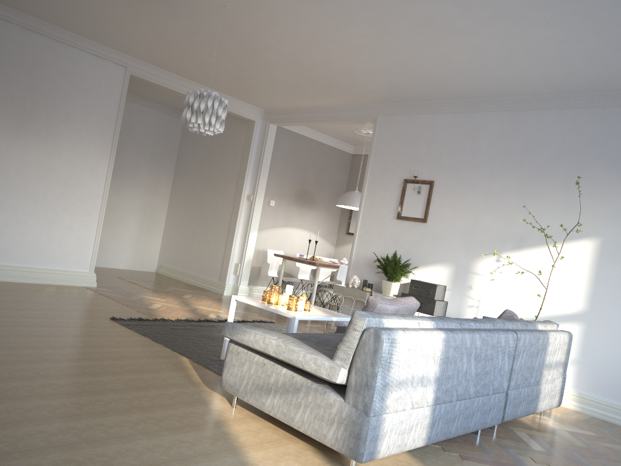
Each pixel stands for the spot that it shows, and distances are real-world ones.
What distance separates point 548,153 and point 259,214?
423 cm

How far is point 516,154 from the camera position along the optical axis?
5298 mm

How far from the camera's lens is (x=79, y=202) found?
6262 millimetres

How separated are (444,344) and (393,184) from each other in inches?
146

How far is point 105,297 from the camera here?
5967 mm

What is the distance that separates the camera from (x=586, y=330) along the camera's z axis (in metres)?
4.67

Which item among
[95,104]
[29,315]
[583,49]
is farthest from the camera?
[95,104]

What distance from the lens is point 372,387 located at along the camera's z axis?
2392mm

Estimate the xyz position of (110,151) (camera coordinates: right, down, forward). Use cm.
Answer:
(-240, -108, 645)

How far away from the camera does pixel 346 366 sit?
2507 mm

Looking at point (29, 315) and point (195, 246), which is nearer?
point (29, 315)

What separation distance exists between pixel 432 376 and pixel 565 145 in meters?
3.26

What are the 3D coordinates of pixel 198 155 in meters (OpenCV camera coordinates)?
(-1.85, -1.43, 8.87)

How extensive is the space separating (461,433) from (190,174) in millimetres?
6936

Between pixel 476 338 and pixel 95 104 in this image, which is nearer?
pixel 476 338

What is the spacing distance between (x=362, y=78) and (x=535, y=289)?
271 centimetres

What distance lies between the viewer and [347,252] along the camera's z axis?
30.8 ft

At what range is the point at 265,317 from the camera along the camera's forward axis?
656 cm

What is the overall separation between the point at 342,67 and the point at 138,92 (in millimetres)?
4201

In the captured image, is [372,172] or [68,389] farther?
[372,172]

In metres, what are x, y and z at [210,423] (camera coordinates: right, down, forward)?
(-0.52, 0.94, 2.79)

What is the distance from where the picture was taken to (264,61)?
5646 mm

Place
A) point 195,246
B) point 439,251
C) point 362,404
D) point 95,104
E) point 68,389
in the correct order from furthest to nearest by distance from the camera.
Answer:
point 195,246 → point 95,104 → point 439,251 → point 68,389 → point 362,404
